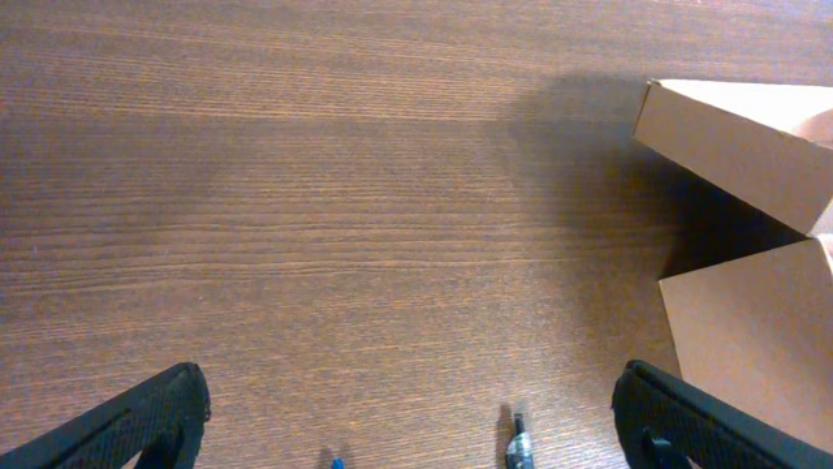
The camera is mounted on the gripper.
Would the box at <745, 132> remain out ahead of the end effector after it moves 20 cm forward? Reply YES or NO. NO
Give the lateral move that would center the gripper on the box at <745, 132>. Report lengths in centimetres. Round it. Right 17 cm
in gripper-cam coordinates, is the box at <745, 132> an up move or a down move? Up
